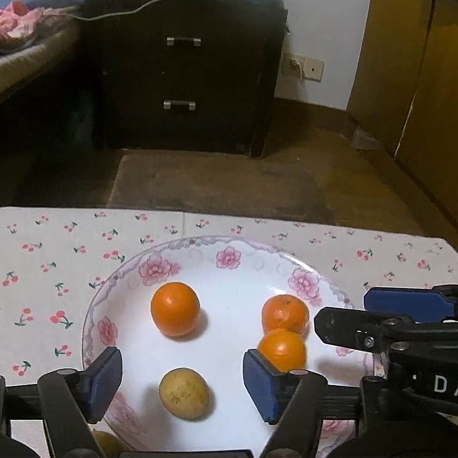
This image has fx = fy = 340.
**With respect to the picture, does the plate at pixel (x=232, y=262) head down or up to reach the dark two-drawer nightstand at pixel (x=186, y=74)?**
up

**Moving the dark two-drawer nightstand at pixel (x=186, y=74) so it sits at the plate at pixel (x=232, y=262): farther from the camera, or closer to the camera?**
closer

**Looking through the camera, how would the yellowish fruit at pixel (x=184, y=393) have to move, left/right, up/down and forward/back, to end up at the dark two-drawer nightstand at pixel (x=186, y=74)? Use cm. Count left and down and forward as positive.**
(-0.4, -63.0, 66.3)

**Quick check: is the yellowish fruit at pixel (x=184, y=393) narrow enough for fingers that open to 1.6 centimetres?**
Nope

